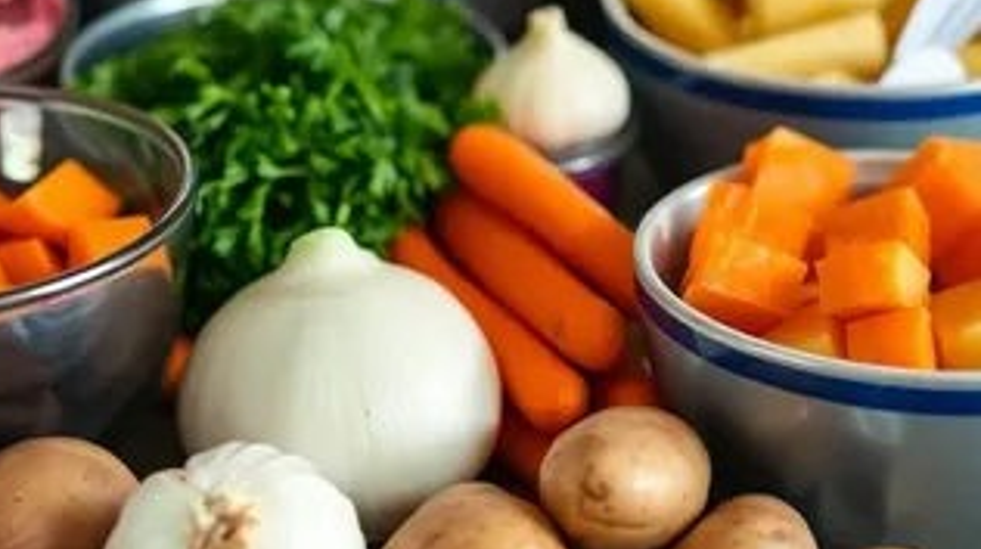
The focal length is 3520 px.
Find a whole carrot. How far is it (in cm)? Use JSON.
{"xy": [504, 339], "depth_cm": 103.4}
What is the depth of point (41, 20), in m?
1.15
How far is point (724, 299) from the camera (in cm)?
97.5
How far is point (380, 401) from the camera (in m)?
0.97
